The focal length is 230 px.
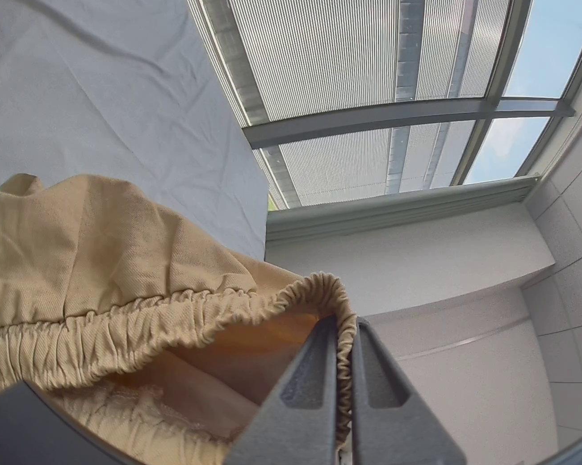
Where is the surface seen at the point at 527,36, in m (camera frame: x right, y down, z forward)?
(1.363, -1.142, 0.595)

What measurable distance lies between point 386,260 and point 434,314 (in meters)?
0.991

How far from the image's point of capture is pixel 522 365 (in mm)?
1627

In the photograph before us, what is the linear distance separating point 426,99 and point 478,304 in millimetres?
2311

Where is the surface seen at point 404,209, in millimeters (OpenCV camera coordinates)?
(962, -186, 1816)

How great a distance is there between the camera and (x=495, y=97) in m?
0.983

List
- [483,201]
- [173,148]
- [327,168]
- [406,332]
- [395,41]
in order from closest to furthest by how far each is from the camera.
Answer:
[173,148] < [395,41] < [327,168] < [483,201] < [406,332]

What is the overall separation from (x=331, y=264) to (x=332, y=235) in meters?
0.270

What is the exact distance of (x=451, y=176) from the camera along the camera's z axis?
168.5 cm

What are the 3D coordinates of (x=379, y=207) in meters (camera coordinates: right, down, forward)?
(0.719, -0.198, 1.787)

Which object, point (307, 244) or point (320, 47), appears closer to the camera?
point (320, 47)

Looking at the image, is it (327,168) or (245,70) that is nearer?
(245,70)

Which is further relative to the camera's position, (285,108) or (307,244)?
(307,244)

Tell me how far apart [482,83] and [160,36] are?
5.784 feet

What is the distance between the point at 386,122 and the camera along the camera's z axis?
1181 mm

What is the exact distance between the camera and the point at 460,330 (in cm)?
203.3

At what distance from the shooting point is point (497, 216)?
1.798 metres

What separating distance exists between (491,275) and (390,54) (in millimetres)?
2024

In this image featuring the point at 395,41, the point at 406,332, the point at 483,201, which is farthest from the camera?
the point at 406,332

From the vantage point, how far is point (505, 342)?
1801mm

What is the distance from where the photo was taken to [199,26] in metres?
0.791

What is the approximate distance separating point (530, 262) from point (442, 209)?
110.4cm

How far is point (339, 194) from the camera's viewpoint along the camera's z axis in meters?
1.829
